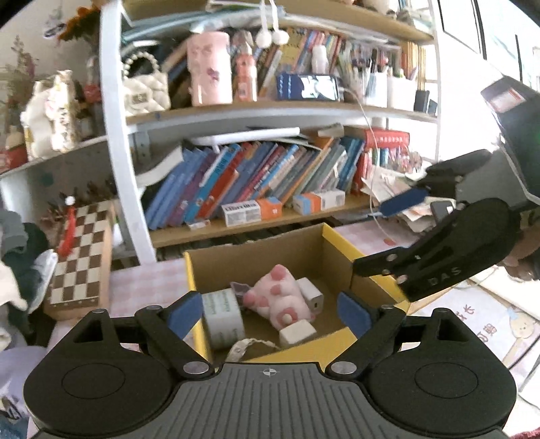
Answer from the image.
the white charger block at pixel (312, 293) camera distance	37.6 cm.
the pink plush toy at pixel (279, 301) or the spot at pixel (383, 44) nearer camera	The pink plush toy at pixel (279, 301).
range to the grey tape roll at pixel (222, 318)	29.9 cm.
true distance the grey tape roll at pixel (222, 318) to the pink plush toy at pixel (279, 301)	8.5 cm.
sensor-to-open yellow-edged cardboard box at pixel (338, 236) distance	38.7 cm.
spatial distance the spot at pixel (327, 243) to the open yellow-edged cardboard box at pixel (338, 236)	3.6 cm.
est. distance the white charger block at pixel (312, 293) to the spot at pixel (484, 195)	29.2 cm.
